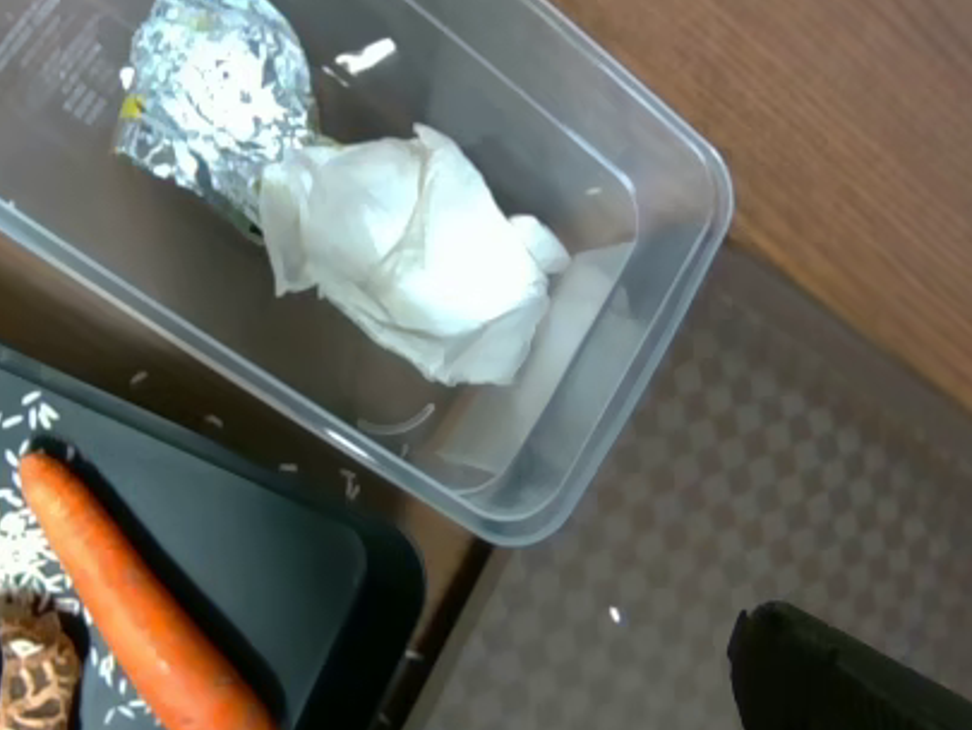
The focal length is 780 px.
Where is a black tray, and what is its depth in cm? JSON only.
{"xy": [296, 575], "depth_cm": 28.8}
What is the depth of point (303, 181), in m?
0.259
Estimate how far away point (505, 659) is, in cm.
30.8
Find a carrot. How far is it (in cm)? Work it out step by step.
Position in the image: (210, 711)
Opposite edges: (112, 650), (175, 602)
Span in pixels = √((175 − 112)² + (650 − 602)²) = 79 px
Actual span ≈ 2.5 cm
Depth = focal length × actual span ÷ span in pixels = 780 × 2.5 ÷ 79 = 24.7 cm
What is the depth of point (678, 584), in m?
0.329
